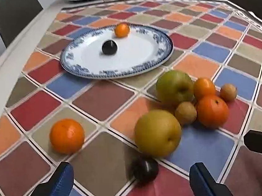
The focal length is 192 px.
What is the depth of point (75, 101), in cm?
26.9
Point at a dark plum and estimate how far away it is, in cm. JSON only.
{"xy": [145, 168], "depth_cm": 17.1}
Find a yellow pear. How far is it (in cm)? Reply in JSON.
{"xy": [158, 133], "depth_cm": 17.2}
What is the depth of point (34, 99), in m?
0.280
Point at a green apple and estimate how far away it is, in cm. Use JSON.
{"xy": [174, 88], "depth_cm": 22.1}
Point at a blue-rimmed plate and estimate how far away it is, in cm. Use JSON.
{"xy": [134, 66], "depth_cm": 30.8}
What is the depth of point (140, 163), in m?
0.175
